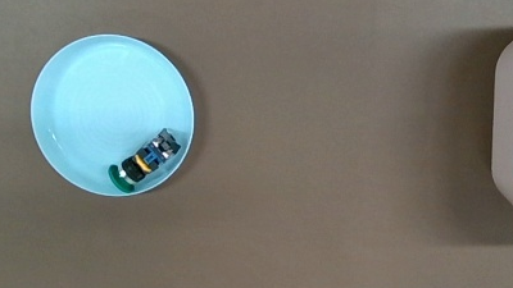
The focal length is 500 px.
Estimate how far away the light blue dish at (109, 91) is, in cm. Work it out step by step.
True size ≈ 18.5 cm
Edges: (53, 56), (171, 174)
Size in the image = √((171 - 53)² + (174 - 56)²) = 167 px
Depth = focal length × true size / size in the image = 500 × 18.5 / 167 = 55.4 cm
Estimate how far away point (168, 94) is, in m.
0.56
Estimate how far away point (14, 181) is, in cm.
58.8
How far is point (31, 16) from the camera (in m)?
0.56
